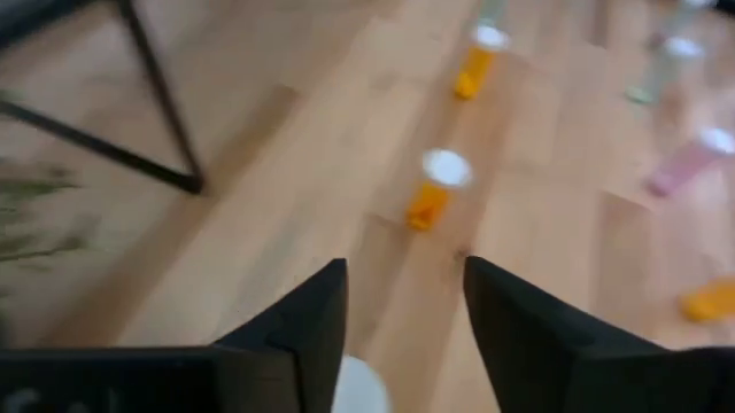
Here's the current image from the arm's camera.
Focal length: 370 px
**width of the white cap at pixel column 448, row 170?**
about 29 mm

